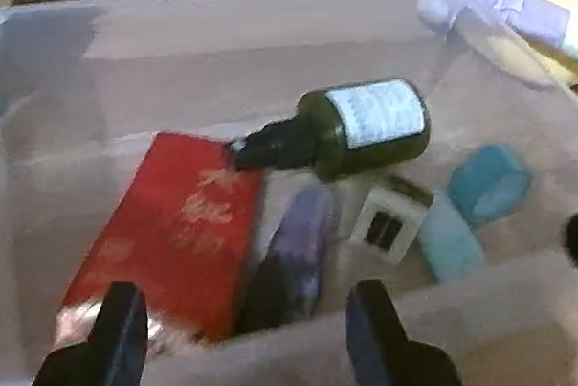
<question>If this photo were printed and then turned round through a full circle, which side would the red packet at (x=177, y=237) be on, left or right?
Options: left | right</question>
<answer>left</answer>
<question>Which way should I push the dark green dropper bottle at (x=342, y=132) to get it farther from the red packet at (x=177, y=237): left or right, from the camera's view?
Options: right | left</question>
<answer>right</answer>
